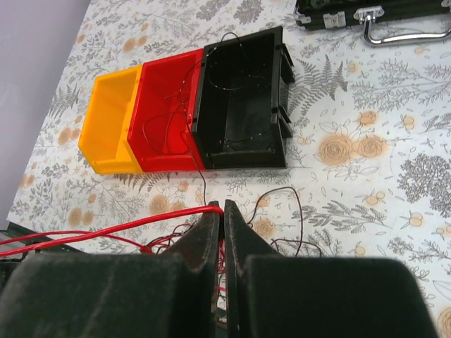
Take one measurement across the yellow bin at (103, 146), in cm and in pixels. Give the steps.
True span ≈ 18.2 cm
Edge pixels: (110, 73), (110, 173)
Span in pixels = 173 − 73 = 100 px
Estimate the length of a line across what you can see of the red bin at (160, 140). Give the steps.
True span ≈ 18.0 cm
Edge pixels: (165, 58), (165, 170)
Span in pixels = 170 − 58 = 112 px
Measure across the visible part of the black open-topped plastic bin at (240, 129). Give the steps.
True span ≈ 17.9 cm
Edge pixels: (243, 36), (243, 167)
Span in pixels = 167 − 36 = 131 px
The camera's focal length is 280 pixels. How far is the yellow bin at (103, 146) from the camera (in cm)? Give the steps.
Depth = focal length × true span ÷ span in pixels = 280 × 18.2 ÷ 100 = 51.0 cm
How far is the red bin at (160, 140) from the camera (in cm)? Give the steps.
Depth = focal length × true span ÷ span in pixels = 280 × 18.0 ÷ 112 = 45.0 cm
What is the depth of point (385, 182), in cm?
32.2
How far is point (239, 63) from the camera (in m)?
0.42
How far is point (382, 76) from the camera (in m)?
0.36
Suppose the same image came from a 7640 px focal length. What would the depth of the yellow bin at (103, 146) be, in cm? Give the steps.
Depth = focal length × true span ÷ span in pixels = 7640 × 18.2 ÷ 100 = 1390.5 cm
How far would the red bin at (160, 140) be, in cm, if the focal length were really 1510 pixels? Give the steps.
Depth = focal length × true span ÷ span in pixels = 1510 × 18.0 ÷ 112 = 242.7 cm
